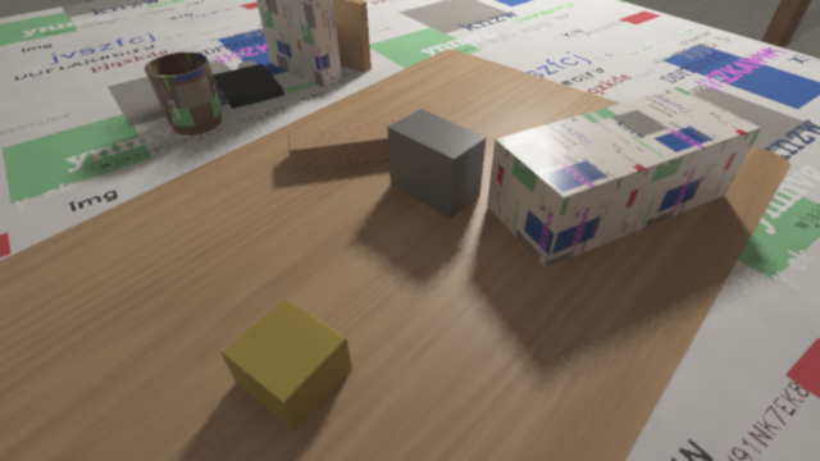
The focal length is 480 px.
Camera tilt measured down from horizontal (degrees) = 42
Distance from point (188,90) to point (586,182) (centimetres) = 33.7
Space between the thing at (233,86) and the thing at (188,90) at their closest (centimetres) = 1.2
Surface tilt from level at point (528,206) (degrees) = 90
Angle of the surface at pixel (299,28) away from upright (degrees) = 0
